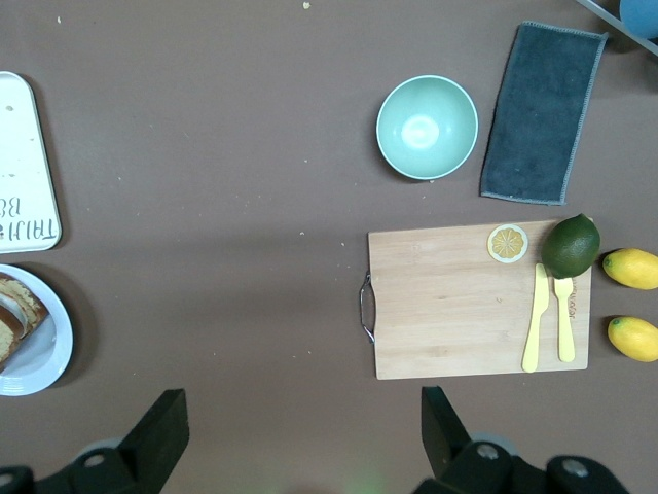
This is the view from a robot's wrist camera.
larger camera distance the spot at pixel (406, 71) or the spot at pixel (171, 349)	the spot at pixel (171, 349)
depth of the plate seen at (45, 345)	646 millimetres
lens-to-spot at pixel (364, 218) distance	602 millimetres
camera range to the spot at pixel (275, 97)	577 millimetres
